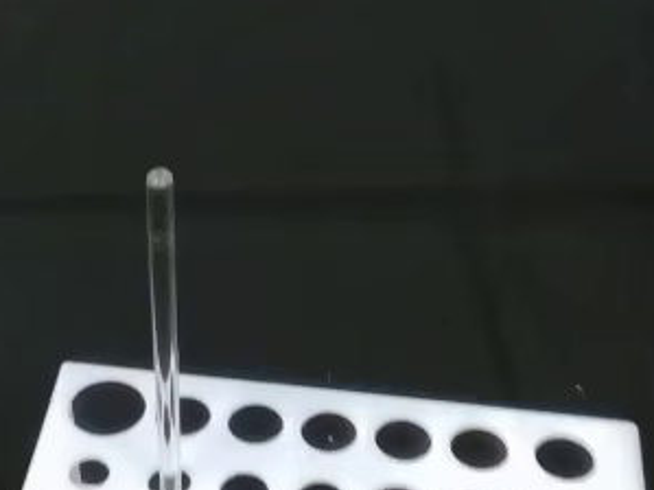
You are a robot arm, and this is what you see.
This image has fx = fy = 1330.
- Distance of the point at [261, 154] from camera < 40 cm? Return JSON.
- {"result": false}
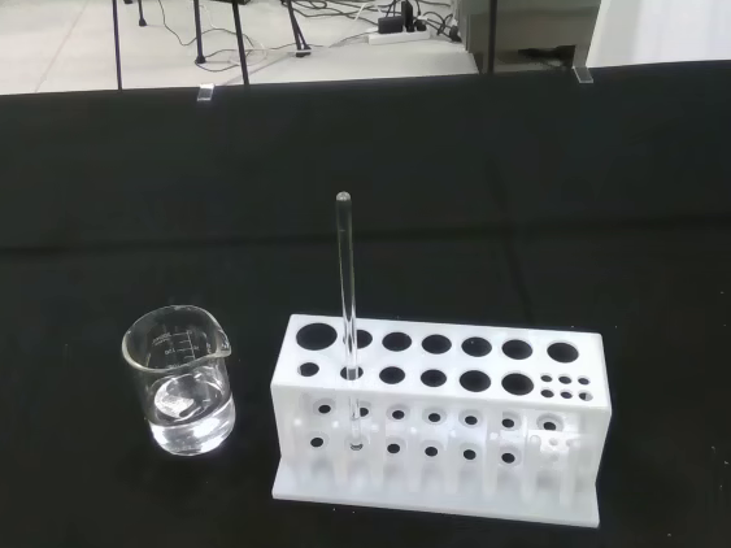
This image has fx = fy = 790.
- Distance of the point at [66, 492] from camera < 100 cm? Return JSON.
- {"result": true}
